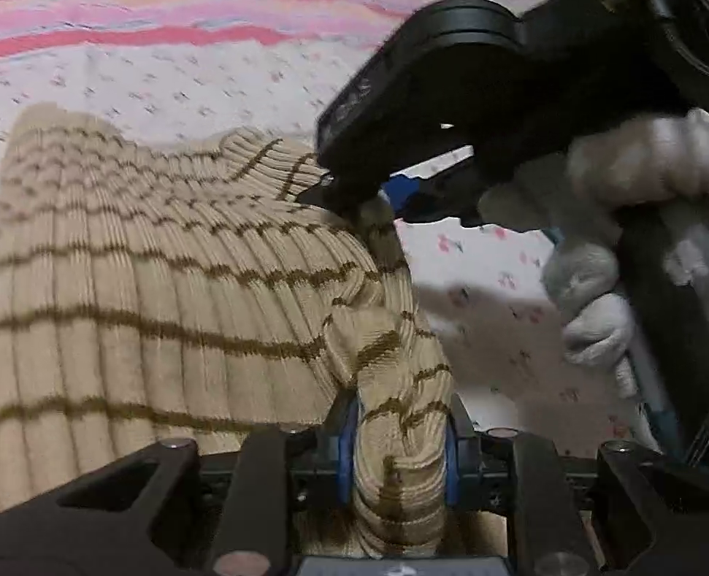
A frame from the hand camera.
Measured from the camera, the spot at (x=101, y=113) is 357 millimeters away.
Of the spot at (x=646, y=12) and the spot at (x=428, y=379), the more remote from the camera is the spot at (x=428, y=379).
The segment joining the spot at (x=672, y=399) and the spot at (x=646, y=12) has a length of 97 millimeters.
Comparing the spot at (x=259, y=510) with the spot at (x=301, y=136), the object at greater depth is the spot at (x=301, y=136).
